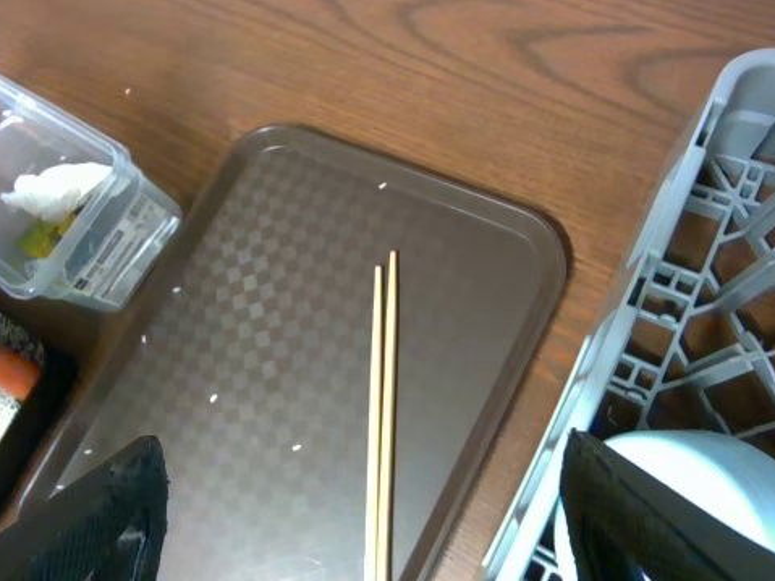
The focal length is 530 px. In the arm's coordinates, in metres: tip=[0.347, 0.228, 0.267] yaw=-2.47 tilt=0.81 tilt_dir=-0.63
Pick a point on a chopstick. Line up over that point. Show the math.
Chopstick: pixel (385, 306)
Going straight down, the gripper lands at: (480, 477)
Gap right in the image ≈ -0.061 m
Gap up in the image ≈ 0.120 m
Image right, in the arm's axes = (cos(yaw), sin(yaw)) = (cos(-2.47), sin(-2.47)) = (-0.783, -0.622)
Image up, in the arm's axes = (-sin(yaw), cos(yaw)) = (0.622, -0.783)
Move = gap right × image right + gap up × image up = -0.061 × (-0.783, -0.622) + 0.120 × (0.622, -0.783) = (0.122, -0.056) m
New position = tip + move = (0.347, 0.228) + (0.122, -0.056) = (0.469, 0.172) m
Distance to move = √(0.122² + (-0.056)²) = 0.134 m
Lined up already (within 0.02 m)? 0.134 ≥ 0.02, so no
